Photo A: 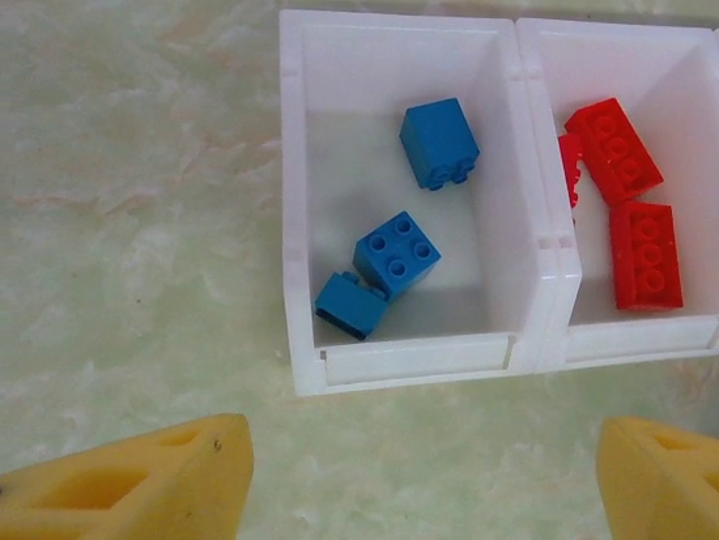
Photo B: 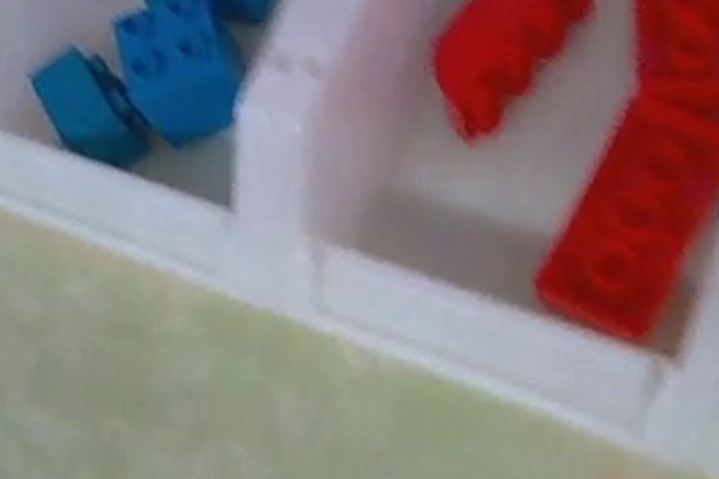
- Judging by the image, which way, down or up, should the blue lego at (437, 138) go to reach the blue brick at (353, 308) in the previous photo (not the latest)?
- Down
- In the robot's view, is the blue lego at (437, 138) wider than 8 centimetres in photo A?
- No
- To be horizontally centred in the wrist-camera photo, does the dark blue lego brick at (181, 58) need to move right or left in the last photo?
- Right
